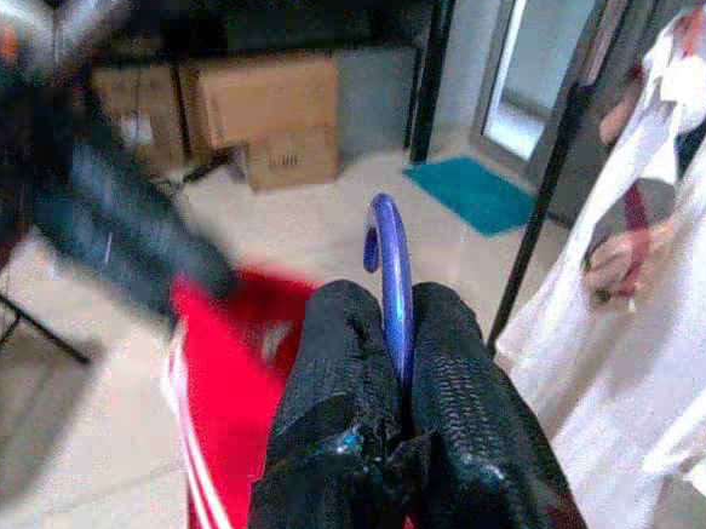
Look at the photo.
Which of the spot at pixel (563, 281) or the spot at pixel (348, 317) is the shorter distance from the camera?

The spot at pixel (348, 317).

Between the spot at pixel (423, 386) and the spot at pixel (686, 206), what's closest to the camera?

The spot at pixel (423, 386).

Find the real distance, not the image one, between the spot at pixel (563, 281) and the spot at pixel (423, 386).

0.656 m.

How far away does the spot at pixel (68, 131) sit from the point where this was shot?

0.139 m.

Is the spot at pixel (16, 165) nearer to the camera than the spot at pixel (539, 323), or the other way round?

The spot at pixel (16, 165).

